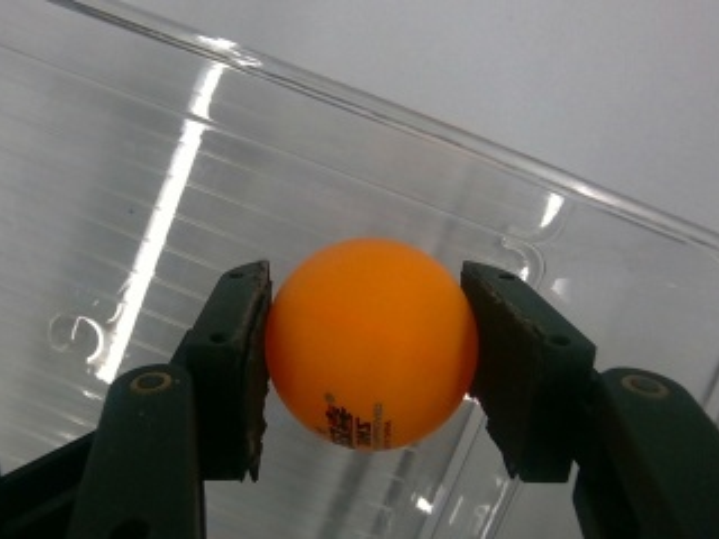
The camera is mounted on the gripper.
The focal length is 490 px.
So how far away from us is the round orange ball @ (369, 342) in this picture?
From the look of it, the round orange ball @ (369, 342) is 7.0 cm from the camera.

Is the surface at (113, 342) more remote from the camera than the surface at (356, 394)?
Yep.

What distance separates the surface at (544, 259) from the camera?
The range from the camera to the surface at (544, 259) is 14.9 cm.

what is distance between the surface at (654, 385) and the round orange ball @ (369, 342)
In the real scene, the surface at (654, 385) and the round orange ball @ (369, 342) are separated by 4.0 cm, point to point.

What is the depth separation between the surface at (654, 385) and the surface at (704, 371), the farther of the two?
The depth of the surface at (704, 371) minus the depth of the surface at (654, 385) comes out to 8.2 cm.

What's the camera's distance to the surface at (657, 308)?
Seen from the camera, the surface at (657, 308) lies at a depth of 15.1 cm.

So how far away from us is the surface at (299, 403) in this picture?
Looking through the camera, the surface at (299, 403) is about 7.5 cm away.

